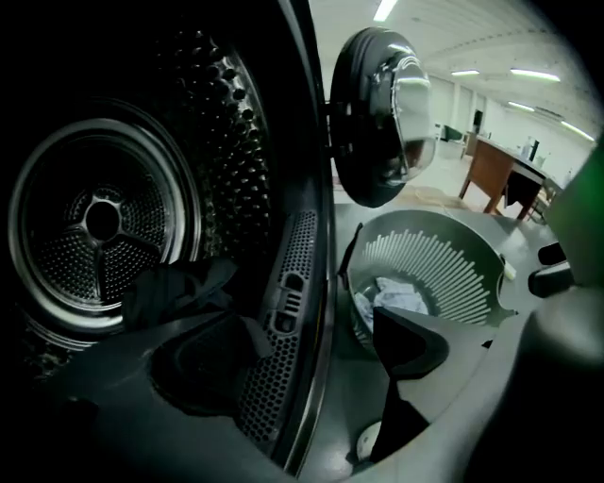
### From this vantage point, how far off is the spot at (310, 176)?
about 21.9cm

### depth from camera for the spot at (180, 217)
about 34.9cm

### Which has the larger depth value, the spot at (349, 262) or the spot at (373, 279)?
the spot at (373, 279)

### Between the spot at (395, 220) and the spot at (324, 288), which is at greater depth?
the spot at (395, 220)

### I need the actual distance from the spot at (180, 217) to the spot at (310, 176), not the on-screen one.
about 41.0cm

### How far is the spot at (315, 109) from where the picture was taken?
about 14.8cm

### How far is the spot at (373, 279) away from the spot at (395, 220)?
about 25.0cm

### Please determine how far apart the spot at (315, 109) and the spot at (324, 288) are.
about 25.0cm

